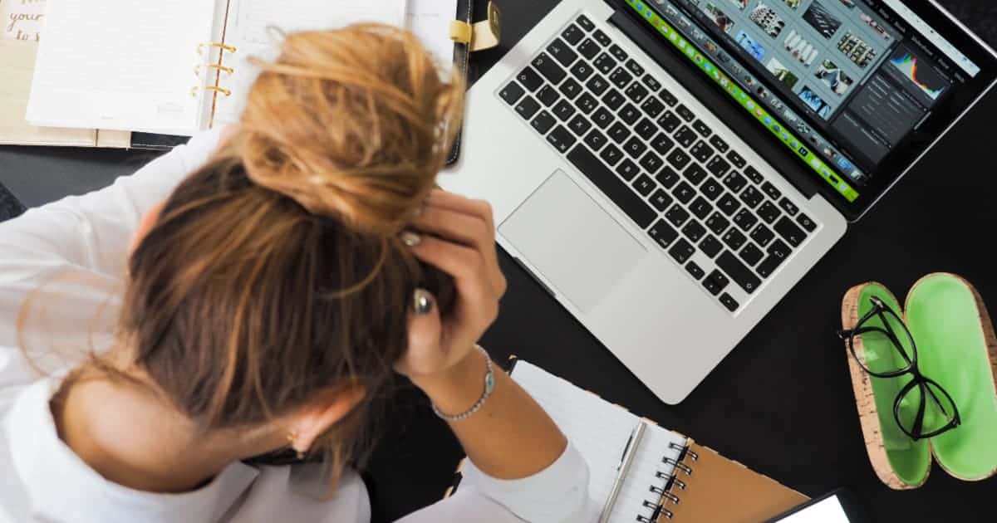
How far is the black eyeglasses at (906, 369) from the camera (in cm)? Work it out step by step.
Endpoints: (870, 296), (954, 428)
Actual size: about 15.3 cm
Apparent size = sqrt((954 - 870)^2 + (428 - 296)^2) = 156 px
Focal length: about 690 px
Distance = focal length * actual size / apparent size = 690 * 15.3 / 156 = 67.7 cm
